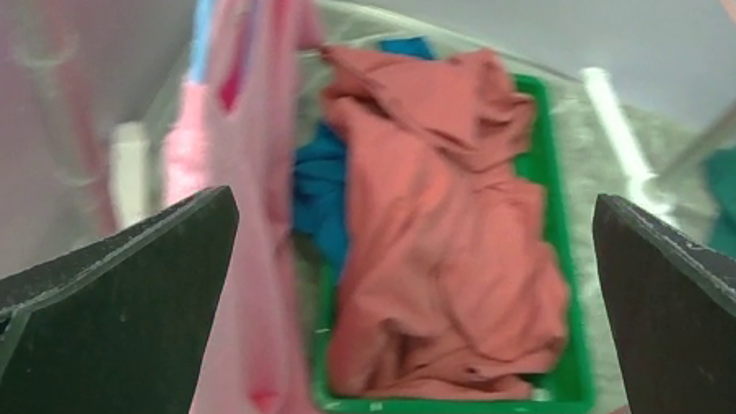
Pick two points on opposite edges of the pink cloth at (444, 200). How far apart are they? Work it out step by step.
Actual size ≈ 31.3 cm
Edges: (442, 60), (449, 397)
Apparent size = √((449 - 442)² + (397 - 60)²) = 337 px
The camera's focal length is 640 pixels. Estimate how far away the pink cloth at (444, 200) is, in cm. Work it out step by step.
Depth = focal length · actual size / apparent size = 640 · 31.3 / 337 = 59.4 cm
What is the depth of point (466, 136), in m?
0.593
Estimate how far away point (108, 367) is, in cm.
9.3
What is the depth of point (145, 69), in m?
0.650
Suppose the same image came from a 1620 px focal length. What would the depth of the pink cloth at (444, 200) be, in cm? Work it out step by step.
Depth = focal length · actual size / apparent size = 1620 · 31.3 / 337 = 150.5 cm
